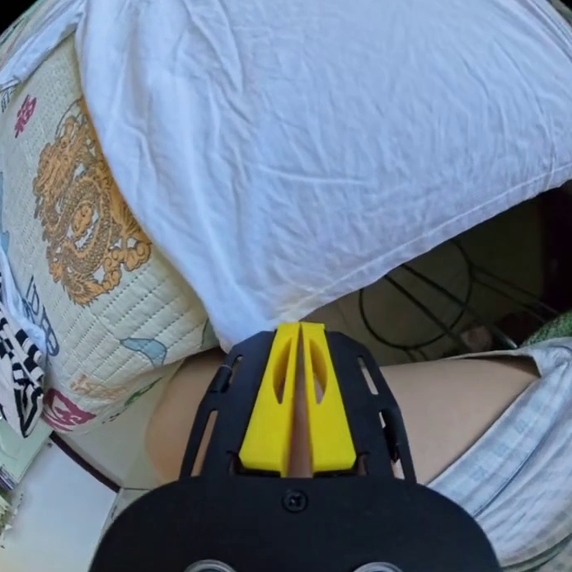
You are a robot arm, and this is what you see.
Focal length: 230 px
Input: What depth does the camera see pixel (x=279, y=148) at? Give it in centimeters.
Output: Roughly 10.5 cm.
Input: Estimate the camera's range to pixel (x=203, y=247). Give it in centimeters.
Output: Roughly 12.0 cm.
Input: If you stretched a string from pixel (x=307, y=208) straight to pixel (x=279, y=148), how long would it be? Give it in centimeters.
Output: Roughly 3.4 cm.
Input: Could you work out the distance between pixel (x=422, y=128) and pixel (x=203, y=247)? Give it in centimeters.
Output: Roughly 13.6 cm.
Input: Who's closer to the camera, pixel (x=249, y=391) or pixel (x=271, y=226)?
Output: Pixel (x=249, y=391).
